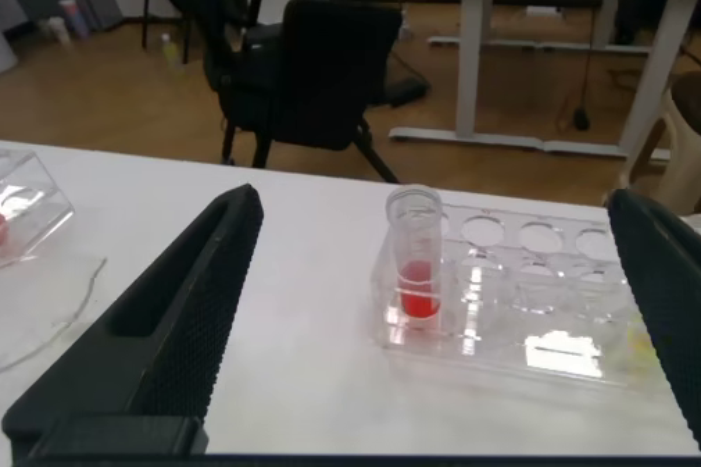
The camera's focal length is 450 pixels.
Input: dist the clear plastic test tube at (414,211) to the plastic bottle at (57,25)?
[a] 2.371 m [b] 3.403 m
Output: [b] 3.403 m
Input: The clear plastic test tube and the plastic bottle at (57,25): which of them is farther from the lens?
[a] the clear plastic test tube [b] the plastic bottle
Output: [b] the plastic bottle
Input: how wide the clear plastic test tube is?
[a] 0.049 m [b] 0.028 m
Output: [b] 0.028 m
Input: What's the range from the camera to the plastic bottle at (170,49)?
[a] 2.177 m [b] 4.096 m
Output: [a] 2.177 m
